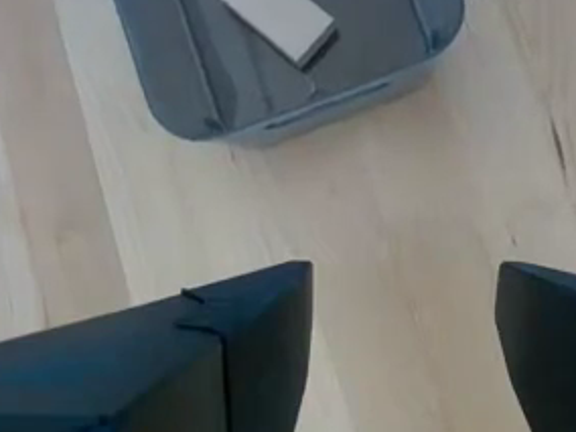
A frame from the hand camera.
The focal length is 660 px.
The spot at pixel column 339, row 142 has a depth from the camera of 13.7 in.
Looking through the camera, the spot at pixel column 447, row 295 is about 13.1 in away.
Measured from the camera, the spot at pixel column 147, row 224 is 14.4 in away.
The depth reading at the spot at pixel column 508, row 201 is 13.0 in.
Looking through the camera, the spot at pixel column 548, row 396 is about 3.4 in away.
